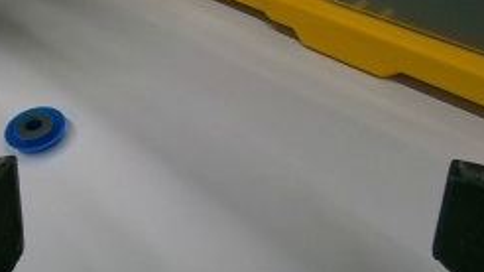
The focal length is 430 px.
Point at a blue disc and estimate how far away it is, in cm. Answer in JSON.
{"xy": [36, 129], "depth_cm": 21.5}
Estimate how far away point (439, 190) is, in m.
0.177
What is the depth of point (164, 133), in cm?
21.1
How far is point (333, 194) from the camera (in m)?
0.180
